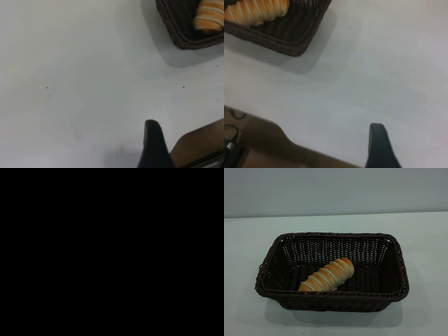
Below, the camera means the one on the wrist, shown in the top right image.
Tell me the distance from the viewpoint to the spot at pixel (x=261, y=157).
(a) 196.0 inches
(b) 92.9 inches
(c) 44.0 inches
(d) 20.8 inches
(c)
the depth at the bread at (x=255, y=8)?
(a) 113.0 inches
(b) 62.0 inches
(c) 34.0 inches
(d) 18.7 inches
(d)
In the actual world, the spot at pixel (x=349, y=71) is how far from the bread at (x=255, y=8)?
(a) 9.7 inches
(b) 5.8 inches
(a)
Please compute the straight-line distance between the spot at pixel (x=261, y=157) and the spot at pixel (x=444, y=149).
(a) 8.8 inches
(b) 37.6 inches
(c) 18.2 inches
(b)
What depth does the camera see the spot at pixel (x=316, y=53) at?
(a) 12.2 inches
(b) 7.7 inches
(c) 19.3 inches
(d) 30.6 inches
(c)
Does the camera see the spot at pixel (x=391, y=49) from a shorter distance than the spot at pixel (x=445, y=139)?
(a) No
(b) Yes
(a)
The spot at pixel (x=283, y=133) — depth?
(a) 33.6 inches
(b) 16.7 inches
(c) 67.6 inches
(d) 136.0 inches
(b)
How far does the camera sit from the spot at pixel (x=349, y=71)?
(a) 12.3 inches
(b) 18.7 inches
(b)
